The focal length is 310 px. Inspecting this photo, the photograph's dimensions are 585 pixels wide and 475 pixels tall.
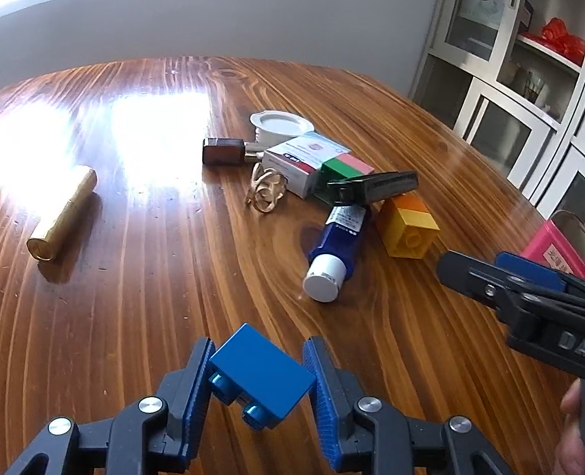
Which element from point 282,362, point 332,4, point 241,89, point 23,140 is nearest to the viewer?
point 282,362

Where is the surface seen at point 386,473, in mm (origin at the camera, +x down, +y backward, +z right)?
(49, -50, 22)

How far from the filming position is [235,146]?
25.6cm

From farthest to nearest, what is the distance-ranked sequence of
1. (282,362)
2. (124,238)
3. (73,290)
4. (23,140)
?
(23,140) > (124,238) > (73,290) > (282,362)

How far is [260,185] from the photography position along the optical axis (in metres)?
0.23

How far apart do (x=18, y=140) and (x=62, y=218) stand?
0.23 m

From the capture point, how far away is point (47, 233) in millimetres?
145

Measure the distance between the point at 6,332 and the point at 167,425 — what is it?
13.4 centimetres

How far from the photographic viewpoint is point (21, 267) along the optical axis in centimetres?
14.4

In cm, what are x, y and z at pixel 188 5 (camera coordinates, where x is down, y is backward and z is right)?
(-90.5, -89.6, -35.5)

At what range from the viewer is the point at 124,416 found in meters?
0.06

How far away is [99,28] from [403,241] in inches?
50.47

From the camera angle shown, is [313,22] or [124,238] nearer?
[124,238]

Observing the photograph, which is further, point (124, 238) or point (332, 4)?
point (332, 4)

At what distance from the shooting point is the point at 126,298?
0.496 ft

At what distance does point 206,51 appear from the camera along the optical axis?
1052mm

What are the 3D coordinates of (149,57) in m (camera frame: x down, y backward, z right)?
(-0.728, -0.981, -0.531)

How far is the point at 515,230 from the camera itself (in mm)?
325

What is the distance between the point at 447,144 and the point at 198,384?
1.795 feet

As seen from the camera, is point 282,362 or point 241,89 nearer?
point 282,362

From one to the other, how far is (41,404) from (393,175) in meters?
0.26

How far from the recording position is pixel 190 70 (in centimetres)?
50.7

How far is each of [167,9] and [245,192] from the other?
44.65 inches
